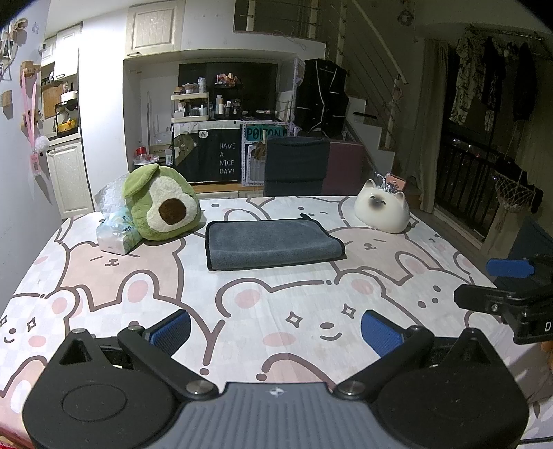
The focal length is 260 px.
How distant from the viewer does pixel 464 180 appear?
2336 millimetres

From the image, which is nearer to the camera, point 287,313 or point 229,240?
point 287,313

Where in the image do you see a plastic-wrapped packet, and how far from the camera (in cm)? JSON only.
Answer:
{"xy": [116, 231], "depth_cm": 49.4}

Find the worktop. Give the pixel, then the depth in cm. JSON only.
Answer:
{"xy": [104, 276], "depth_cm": 45.5}

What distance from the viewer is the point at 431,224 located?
251.1cm

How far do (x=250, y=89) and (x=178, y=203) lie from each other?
6.992ft

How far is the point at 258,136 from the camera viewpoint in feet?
6.733

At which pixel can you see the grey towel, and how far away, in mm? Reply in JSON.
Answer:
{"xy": [273, 245], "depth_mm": 568}

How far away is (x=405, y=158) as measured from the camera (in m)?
2.831

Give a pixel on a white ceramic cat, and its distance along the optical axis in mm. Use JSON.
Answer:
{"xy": [381, 209], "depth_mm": 670}

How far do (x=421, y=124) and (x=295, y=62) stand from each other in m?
1.822

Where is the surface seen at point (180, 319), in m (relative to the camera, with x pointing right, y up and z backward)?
(-0.048, -0.034, -0.121)

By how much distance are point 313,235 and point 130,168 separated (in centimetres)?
201.9

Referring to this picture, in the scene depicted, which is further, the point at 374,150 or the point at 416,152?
the point at 416,152

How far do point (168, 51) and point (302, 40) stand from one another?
1.076 m

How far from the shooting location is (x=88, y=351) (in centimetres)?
6.9

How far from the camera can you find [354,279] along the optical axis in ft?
1.681

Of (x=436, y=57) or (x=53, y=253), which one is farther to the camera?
(x=436, y=57)

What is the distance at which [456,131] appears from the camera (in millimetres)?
2219

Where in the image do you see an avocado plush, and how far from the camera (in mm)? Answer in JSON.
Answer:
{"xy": [161, 207], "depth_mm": 544}

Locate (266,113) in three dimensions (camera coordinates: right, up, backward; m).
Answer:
(-0.081, 1.324, -2.212)

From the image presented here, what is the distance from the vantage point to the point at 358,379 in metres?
0.063
